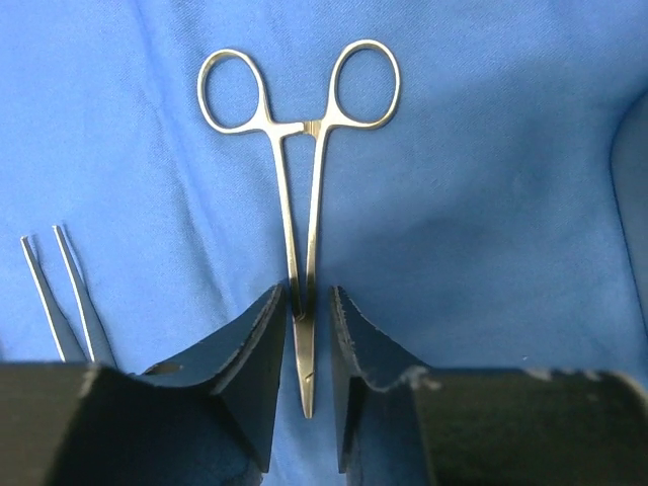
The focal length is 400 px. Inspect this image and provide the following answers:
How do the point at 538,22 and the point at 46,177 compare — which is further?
the point at 46,177

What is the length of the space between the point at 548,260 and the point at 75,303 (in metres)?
0.185

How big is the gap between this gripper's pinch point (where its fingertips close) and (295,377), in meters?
0.036

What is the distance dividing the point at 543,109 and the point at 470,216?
1.59 inches

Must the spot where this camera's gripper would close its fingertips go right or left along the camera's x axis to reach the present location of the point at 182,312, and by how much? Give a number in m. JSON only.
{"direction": "left", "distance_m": 0.051}

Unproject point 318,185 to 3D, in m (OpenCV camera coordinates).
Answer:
(-0.001, -0.022, 0.142)

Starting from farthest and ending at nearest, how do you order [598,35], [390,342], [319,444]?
[319,444] → [598,35] → [390,342]

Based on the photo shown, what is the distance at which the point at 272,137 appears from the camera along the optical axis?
5.53 inches

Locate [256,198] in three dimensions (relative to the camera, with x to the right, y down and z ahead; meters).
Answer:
(-0.024, -0.018, 0.147)

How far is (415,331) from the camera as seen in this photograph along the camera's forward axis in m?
0.147

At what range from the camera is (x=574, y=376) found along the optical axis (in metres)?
0.033

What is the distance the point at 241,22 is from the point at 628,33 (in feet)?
0.401

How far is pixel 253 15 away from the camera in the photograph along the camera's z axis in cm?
13.5

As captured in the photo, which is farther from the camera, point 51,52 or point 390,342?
point 51,52

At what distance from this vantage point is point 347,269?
147 mm

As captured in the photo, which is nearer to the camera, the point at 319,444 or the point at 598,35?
the point at 598,35

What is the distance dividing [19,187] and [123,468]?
6.63 inches

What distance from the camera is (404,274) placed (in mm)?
144

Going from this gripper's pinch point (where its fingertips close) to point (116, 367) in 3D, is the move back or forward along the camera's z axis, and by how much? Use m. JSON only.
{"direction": "forward", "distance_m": 0.021}

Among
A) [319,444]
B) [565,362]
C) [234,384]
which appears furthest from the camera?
[319,444]

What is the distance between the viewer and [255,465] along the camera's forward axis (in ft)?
0.274

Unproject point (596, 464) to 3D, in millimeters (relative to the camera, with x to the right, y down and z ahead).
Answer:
(19, 15, 28)

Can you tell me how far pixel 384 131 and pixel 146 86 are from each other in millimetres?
88

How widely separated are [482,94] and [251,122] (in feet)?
0.256

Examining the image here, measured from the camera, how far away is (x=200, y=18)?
13.7 cm

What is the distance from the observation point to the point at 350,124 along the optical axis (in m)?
0.136

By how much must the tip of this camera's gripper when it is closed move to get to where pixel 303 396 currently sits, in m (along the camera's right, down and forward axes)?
(-0.002, 0.042, 0.008)
